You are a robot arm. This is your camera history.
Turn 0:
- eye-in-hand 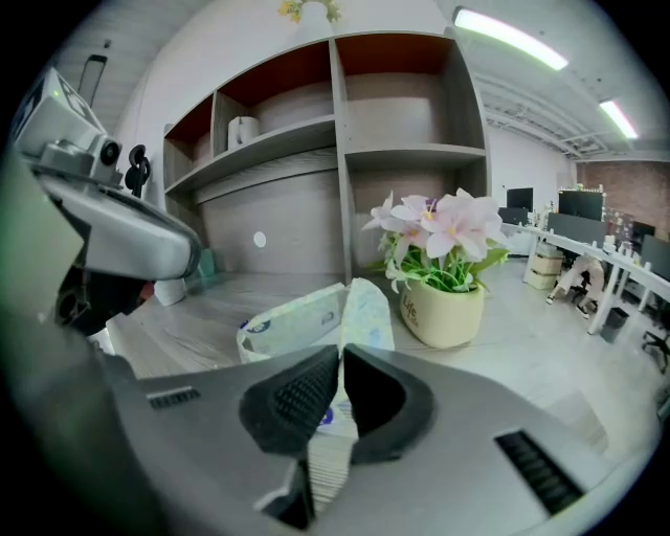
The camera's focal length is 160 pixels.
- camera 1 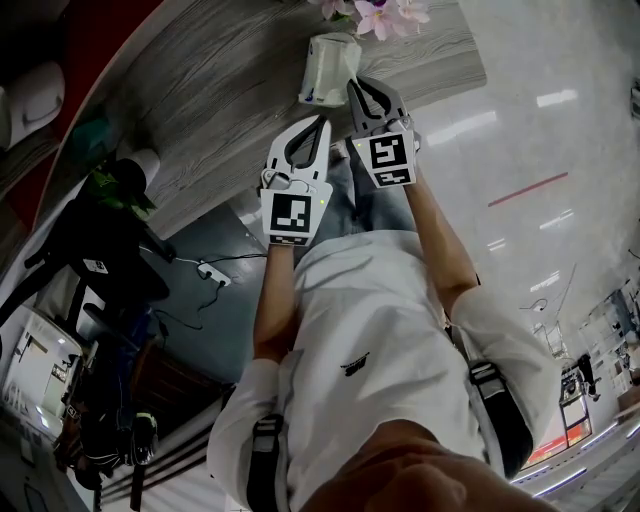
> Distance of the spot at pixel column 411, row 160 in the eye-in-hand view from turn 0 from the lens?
255 mm.
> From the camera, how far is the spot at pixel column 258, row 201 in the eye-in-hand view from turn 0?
420 mm.
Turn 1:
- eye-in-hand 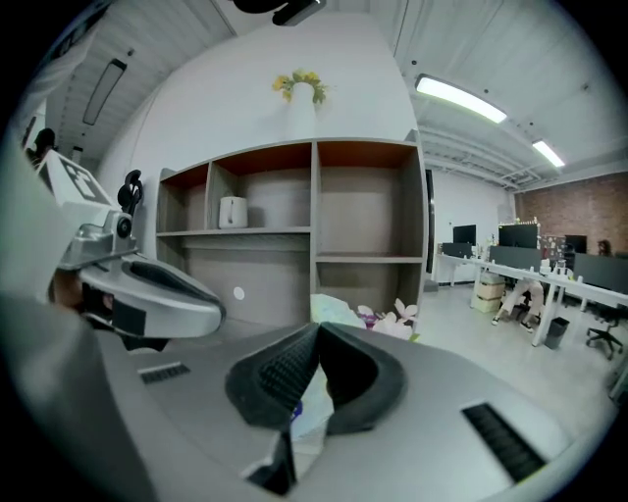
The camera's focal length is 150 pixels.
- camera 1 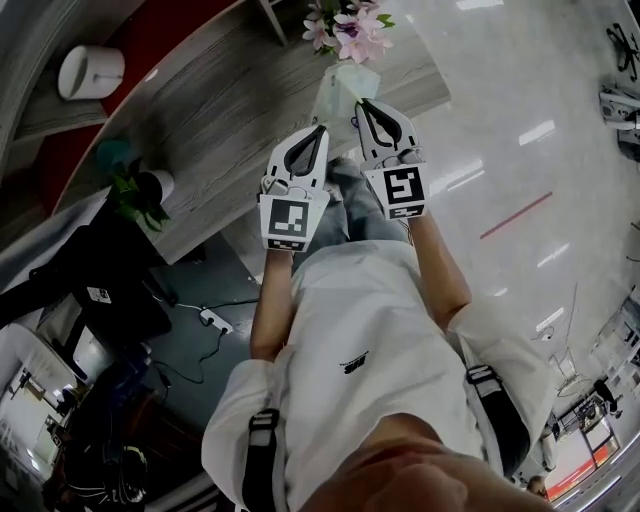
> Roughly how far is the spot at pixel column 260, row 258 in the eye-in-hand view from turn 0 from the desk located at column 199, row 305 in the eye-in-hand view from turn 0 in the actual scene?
233 mm.
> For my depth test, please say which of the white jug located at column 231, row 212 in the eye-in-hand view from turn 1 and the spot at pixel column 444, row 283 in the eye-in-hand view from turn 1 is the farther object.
The spot at pixel column 444, row 283 in the eye-in-hand view from turn 1.
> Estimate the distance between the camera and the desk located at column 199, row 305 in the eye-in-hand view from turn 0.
311 mm.
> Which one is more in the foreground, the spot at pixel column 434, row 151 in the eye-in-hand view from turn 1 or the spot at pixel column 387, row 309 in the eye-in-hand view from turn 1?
The spot at pixel column 387, row 309 in the eye-in-hand view from turn 1.
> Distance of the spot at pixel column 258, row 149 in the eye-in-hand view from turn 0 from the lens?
272 mm.
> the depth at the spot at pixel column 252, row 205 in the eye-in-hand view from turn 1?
464 mm.
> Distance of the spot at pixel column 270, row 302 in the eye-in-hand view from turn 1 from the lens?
488 mm.
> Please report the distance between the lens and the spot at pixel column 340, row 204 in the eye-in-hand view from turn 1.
432 mm.
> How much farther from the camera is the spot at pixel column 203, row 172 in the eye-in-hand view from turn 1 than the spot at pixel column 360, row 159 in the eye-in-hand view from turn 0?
132 mm.
